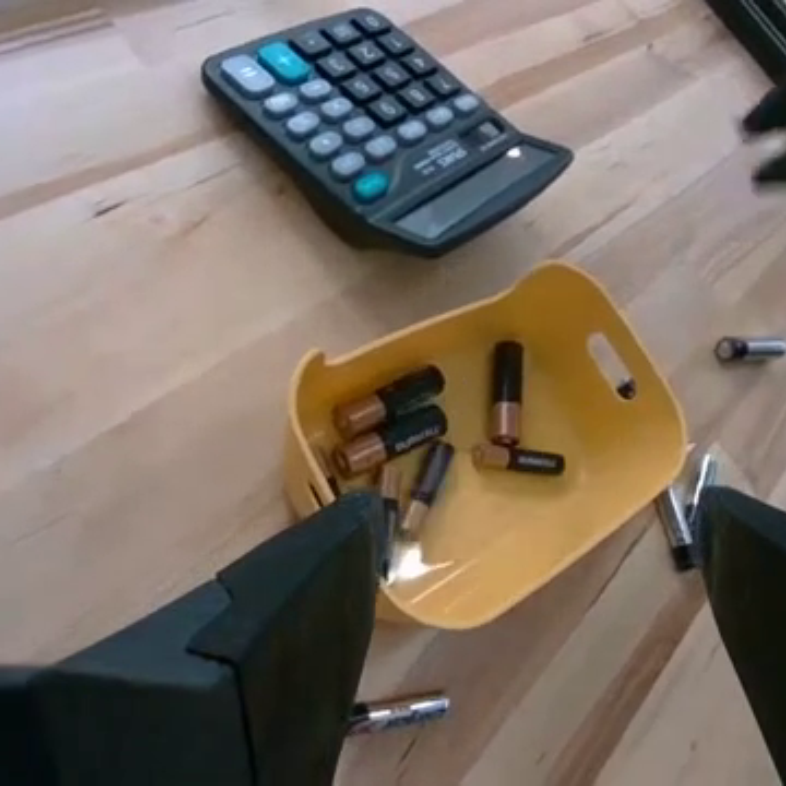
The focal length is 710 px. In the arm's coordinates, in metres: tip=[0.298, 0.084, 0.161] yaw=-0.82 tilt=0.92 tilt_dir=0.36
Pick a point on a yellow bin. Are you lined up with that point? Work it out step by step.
Yellow bin: at (511, 527)
Where the gripper would land if lowered straight down: (292, 660)
Gap right in the picture ≈ 0.088 m
Gap up in the picture ≈ 0.060 m
Picture right, in the arm's axes = (cos(yaw), sin(yaw)) = (cos(-0.82), sin(-0.82)) = (0.682, -0.731)
Picture up, in the arm's axes = (-sin(yaw), cos(yaw)) = (0.731, 0.682)
Move = gap right × picture right + gap up × picture up = 0.088 × (0.682, -0.731) + 0.060 × (0.731, 0.682) = (0.104, -0.023) m
New position = tip + move = (0.298, 0.084) + (0.104, -0.023) = (0.402, 0.061) m
Length of the move = √(0.104² + (-0.023)²) = 0.107 m
Lined up (within 0.02 m)? 0.107 ≥ 0.02, so no
